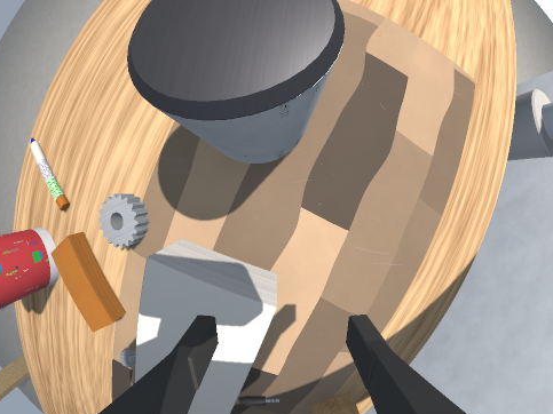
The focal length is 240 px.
the bolt lateral displacement from the jaws: left: 15.0 centimeters
the plug left/right from fingers: left: 2.5 centimeters
tool-frame planar TCP move to the gear: left: 11.1 centimeters and up: 4.6 centimeters
